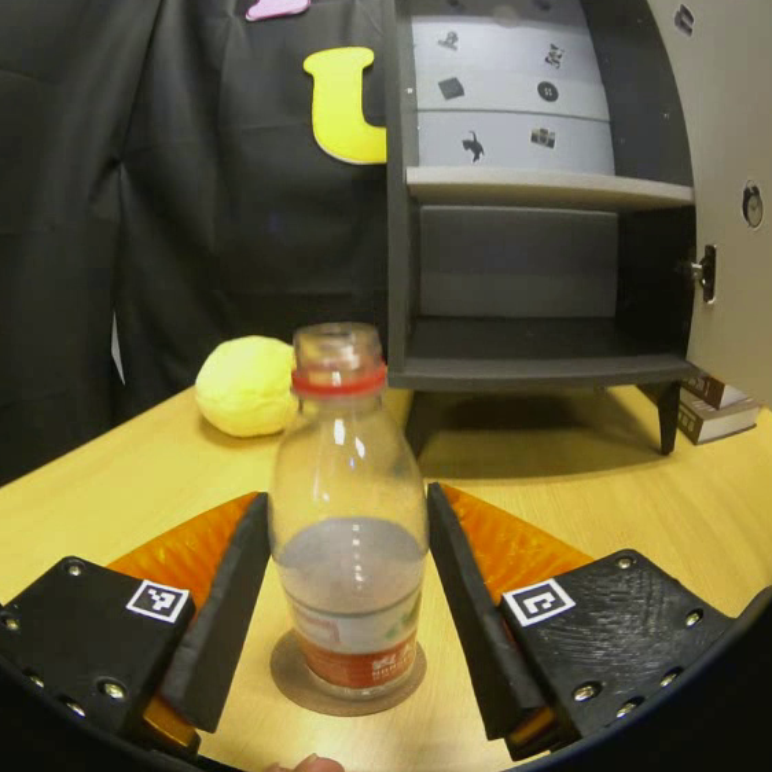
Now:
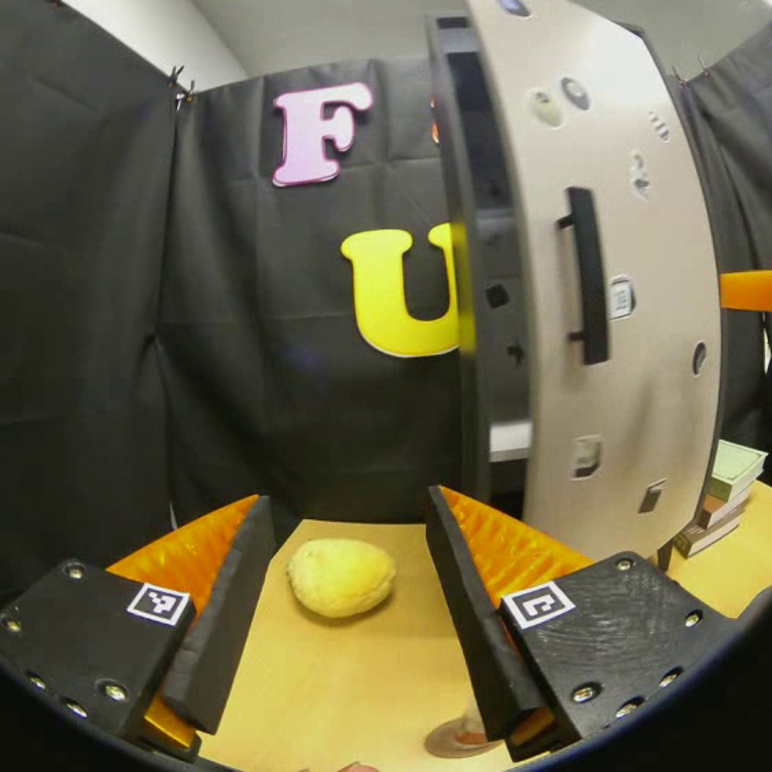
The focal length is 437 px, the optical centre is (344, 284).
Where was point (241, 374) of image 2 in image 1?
[196, 193]
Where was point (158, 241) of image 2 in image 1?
[133, 80]
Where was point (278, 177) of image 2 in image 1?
[251, 14]
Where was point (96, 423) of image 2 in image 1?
[48, 242]
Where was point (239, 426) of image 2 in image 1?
[191, 249]
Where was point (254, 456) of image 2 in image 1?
[199, 278]
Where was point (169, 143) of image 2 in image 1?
[155, 3]
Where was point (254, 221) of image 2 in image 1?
[224, 51]
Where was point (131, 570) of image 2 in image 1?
on the gripper
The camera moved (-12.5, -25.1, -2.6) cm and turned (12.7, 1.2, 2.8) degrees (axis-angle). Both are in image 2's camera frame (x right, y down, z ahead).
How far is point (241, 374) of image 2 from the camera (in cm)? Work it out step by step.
Match in image 1: (196, 193)
Lens distortion: too large to triangulate
Depth ~ 101.2 cm
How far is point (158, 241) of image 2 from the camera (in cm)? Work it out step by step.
Match in image 1: (133, 80)
Lens distortion: too large to triangulate
Depth ~ 113.4 cm
